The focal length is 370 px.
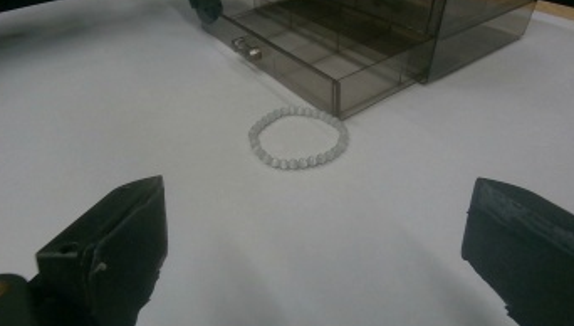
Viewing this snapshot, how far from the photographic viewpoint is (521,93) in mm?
269

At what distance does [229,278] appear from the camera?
166 millimetres

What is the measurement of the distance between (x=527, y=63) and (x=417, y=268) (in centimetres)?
23.3

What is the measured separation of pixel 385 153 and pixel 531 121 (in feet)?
0.340

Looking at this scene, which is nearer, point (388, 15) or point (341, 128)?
point (341, 128)

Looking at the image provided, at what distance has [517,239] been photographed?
0.249ft

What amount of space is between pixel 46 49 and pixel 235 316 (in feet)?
1.218

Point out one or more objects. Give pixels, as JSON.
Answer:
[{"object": "drawer", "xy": [318, 57]}, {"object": "bracelet", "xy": [299, 140]}]

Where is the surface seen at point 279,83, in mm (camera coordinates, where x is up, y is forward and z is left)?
(64, 297, 6)

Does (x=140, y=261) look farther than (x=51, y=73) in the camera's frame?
No

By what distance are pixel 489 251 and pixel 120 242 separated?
81 millimetres

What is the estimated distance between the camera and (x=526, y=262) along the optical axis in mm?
74

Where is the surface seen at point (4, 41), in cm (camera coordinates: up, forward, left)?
(13.7, 40.3, 31.7)

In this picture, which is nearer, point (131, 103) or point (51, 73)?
point (131, 103)

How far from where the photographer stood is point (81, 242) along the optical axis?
63 millimetres

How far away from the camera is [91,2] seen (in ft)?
1.600

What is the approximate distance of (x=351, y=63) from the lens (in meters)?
0.315

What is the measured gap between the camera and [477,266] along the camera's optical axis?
0.088 m
